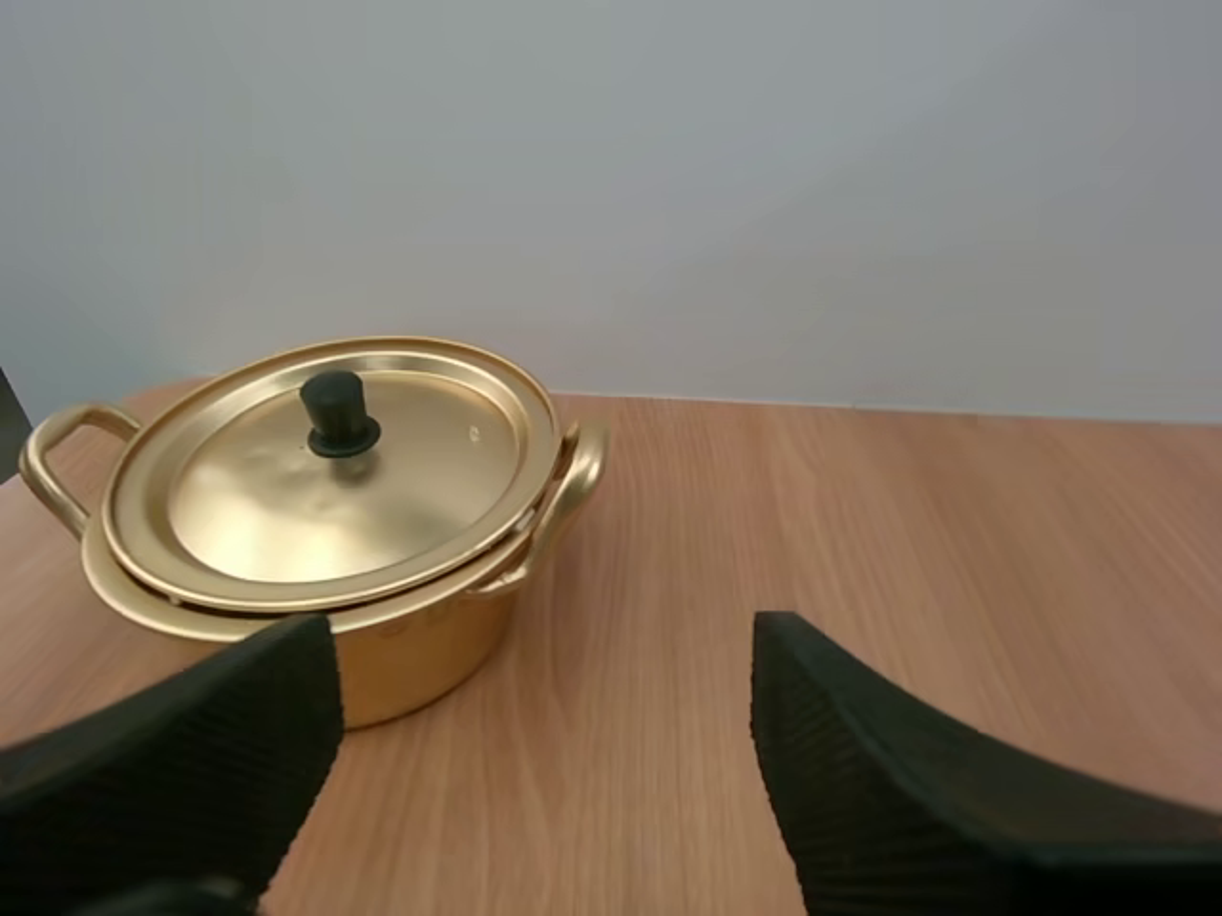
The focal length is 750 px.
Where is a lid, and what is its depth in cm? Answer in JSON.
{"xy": [340, 472], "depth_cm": 26.8}
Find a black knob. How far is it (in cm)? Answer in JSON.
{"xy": [346, 430], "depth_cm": 27.3}
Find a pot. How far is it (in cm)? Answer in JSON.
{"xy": [384, 485], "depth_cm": 26.3}
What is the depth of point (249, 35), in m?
0.386
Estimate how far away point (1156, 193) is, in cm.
41.0
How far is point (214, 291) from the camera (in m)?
0.468
